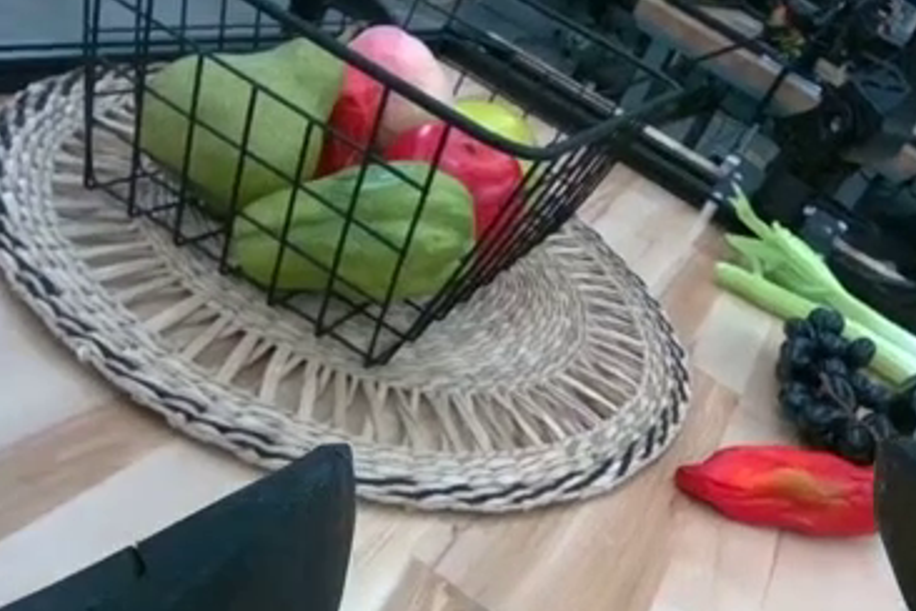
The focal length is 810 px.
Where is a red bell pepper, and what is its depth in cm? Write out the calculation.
Pixel: (787, 489)
Edge pixels: (771, 525), (785, 446)
Size in pixels = √((785 - 771)² + (525 - 446)²) = 80 px
Real size ≈ 3.8 cm
Distance from the camera = focal length · real size / size in pixels = 810 · 3.8 / 80 = 38.5 cm
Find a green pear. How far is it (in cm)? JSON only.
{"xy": [291, 71], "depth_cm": 36.5}
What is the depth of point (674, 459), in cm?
40.5
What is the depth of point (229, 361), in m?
0.313
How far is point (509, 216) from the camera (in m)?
0.341
